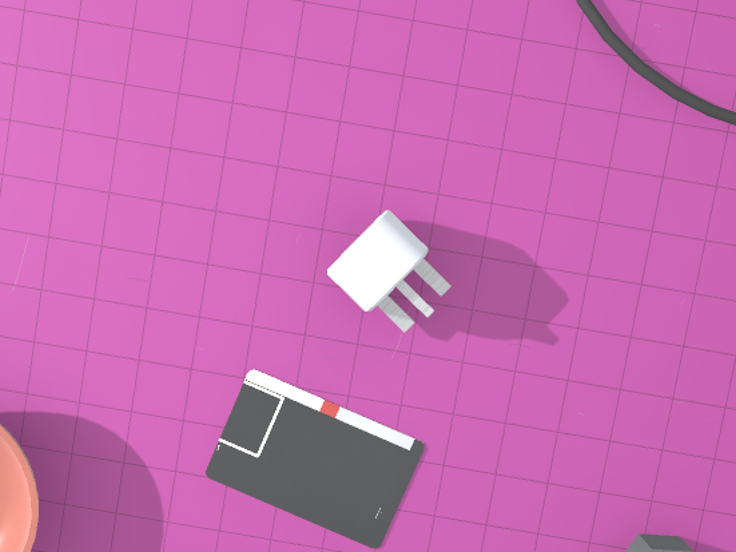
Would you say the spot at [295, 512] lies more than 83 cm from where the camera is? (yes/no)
No.
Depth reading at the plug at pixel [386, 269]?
30.2 cm.
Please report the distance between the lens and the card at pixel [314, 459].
34.1 cm.
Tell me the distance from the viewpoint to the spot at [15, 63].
33.4 cm.
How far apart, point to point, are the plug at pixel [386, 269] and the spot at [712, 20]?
17.8 cm.
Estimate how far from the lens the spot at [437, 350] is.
33.8 cm.
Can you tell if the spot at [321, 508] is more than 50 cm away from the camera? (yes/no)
No.
